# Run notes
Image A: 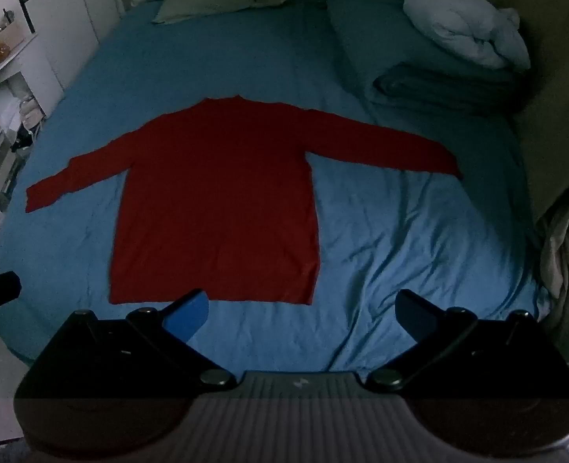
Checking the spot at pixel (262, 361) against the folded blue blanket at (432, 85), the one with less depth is the spot at pixel (262, 361).
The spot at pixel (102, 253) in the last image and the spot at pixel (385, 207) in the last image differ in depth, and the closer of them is the spot at pixel (102, 253) in the last image.
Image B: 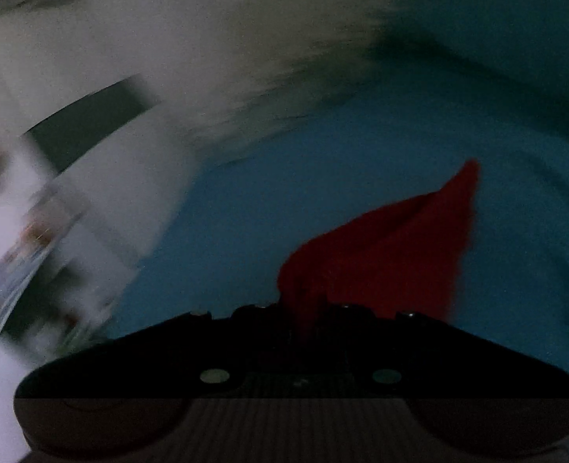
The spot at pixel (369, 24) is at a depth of 108.1 cm.
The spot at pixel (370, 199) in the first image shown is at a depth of 72.7 cm.
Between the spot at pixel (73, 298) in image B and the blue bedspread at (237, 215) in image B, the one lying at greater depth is the spot at pixel (73, 298) in image B.
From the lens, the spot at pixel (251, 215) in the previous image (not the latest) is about 68.9 cm away.
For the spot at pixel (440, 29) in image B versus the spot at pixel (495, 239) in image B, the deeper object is the spot at pixel (440, 29) in image B.
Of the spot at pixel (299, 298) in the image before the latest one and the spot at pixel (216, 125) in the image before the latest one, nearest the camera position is the spot at pixel (299, 298) in the image before the latest one.
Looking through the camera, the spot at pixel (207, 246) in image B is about 64.9 cm away.
